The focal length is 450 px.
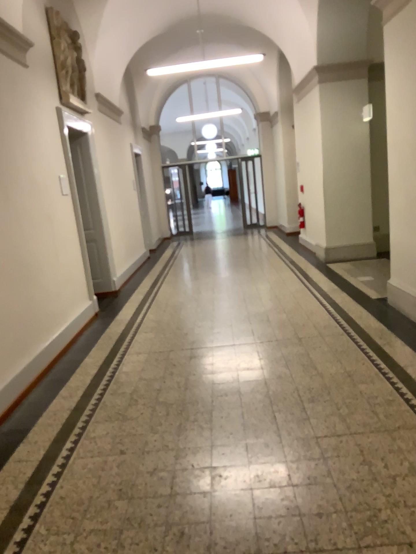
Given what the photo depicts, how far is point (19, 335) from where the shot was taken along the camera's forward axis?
3.70 meters

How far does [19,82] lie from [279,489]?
3.93 metres

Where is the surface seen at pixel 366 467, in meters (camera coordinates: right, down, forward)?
(0.80, 0.97, 2.30)

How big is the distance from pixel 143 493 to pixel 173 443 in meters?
0.44

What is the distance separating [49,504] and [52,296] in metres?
2.47

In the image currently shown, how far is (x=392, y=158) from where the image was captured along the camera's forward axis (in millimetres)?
4379

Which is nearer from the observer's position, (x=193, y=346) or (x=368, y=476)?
(x=368, y=476)

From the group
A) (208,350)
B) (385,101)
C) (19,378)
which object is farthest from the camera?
(385,101)

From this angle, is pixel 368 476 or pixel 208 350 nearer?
pixel 368 476

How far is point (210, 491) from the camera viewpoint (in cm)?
224

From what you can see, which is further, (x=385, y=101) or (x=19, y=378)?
(x=385, y=101)

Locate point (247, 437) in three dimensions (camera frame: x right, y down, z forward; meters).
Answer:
(0.22, 0.95, 2.67)

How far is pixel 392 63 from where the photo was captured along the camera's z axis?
4152mm

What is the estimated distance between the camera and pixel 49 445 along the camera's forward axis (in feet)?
9.10

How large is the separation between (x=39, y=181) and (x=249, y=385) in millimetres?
2821

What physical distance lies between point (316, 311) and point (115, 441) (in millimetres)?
2782

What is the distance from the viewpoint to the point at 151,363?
393cm

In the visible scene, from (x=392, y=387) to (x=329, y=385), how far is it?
412 mm

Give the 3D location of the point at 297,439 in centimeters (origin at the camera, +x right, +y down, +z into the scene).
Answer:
(50, 94, 260)

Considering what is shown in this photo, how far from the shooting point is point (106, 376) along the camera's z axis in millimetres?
3754

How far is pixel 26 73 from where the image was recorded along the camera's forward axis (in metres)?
4.24

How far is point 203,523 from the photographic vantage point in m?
2.03

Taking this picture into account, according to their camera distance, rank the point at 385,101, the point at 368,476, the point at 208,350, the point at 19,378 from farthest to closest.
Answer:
the point at 385,101 > the point at 208,350 > the point at 19,378 > the point at 368,476
